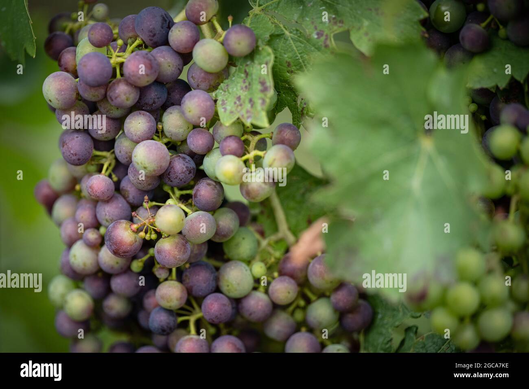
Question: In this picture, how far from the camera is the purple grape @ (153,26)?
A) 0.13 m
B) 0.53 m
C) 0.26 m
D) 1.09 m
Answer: C) 0.26 m

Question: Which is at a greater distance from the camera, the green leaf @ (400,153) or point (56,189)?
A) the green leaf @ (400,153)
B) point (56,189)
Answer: B) point (56,189)

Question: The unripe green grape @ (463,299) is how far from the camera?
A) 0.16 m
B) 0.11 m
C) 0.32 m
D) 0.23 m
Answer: D) 0.23 m

